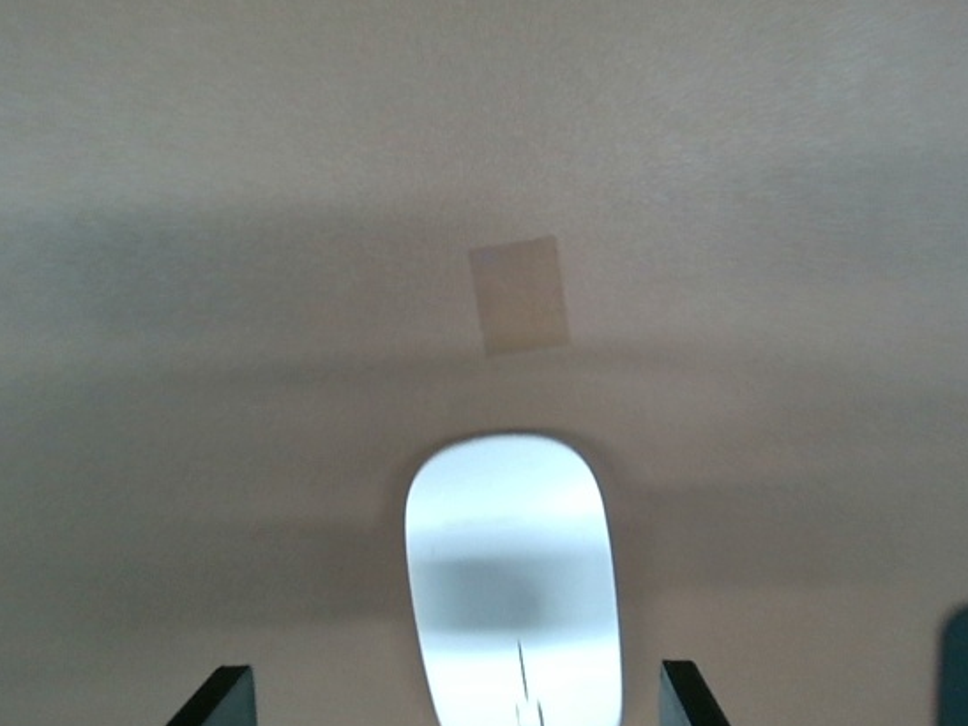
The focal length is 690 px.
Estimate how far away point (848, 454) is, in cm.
20.4
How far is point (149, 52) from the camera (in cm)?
16.9
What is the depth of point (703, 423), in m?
0.200
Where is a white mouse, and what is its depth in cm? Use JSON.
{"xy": [507, 543], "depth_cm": 20.4}
